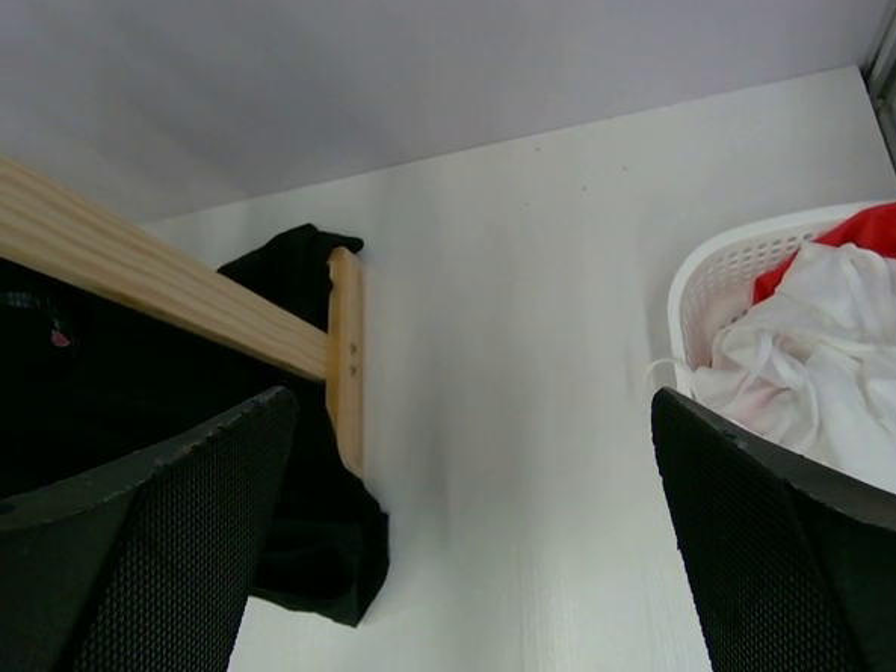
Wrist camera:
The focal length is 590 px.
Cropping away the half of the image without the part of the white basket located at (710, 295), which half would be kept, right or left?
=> right
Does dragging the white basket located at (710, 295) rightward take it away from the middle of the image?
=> yes
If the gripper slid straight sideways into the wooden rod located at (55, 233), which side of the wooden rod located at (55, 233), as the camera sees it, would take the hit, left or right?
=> right
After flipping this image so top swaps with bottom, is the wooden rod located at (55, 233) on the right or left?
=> left
